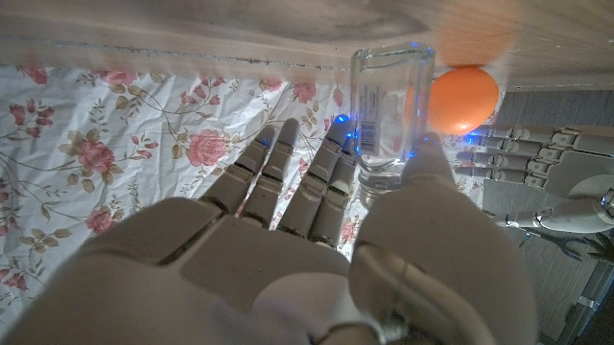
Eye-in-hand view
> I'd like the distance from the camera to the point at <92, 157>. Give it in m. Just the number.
0.411
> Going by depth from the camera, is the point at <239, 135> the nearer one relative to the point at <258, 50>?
No
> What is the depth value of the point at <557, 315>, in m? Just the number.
1.508
